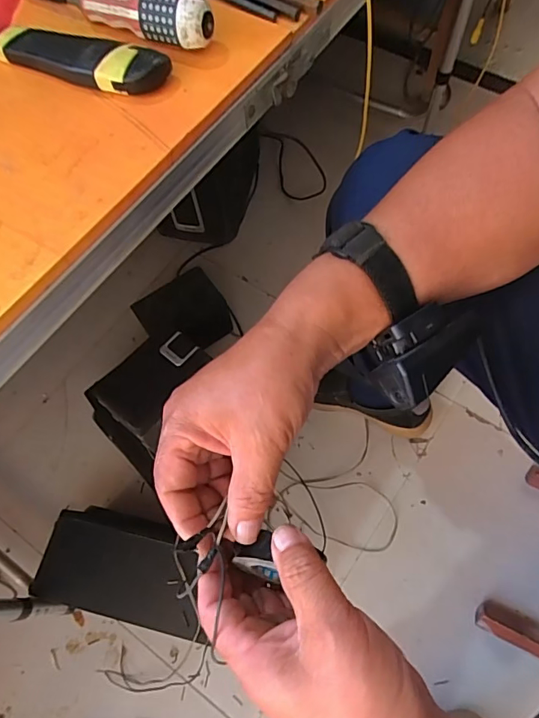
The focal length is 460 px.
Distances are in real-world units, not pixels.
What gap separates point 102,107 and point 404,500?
2.132 feet

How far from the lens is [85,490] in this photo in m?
0.760

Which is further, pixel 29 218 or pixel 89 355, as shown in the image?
pixel 89 355

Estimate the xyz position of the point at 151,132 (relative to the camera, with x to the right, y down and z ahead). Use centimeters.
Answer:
(-8.4, -15.8, 34.5)

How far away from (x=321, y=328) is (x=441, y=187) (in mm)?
108

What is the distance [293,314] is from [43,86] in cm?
28.3

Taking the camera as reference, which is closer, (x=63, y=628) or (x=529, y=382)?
(x=529, y=382)

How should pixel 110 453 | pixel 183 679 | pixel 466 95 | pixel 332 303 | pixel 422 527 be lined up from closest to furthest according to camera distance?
pixel 332 303 → pixel 183 679 → pixel 422 527 → pixel 110 453 → pixel 466 95

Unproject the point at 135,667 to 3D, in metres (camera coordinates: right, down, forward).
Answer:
(-0.195, 0.451, 0.636)

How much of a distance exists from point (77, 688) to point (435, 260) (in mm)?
738

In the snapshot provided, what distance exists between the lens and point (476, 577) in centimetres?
67.7

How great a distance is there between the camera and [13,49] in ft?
1.229

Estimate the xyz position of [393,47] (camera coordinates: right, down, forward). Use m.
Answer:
(0.291, -0.721, 1.162)

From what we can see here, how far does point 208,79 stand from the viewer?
0.369 m

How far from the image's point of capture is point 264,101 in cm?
40.1

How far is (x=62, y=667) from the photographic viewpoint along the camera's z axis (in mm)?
638

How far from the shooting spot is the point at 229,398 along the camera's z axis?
9.73 inches

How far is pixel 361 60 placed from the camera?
1.116 metres

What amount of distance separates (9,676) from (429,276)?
0.781 m

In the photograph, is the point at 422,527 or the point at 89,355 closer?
the point at 422,527

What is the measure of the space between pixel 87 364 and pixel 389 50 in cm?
99.5

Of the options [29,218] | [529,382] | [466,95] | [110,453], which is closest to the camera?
[29,218]

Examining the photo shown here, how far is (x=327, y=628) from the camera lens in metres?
0.205
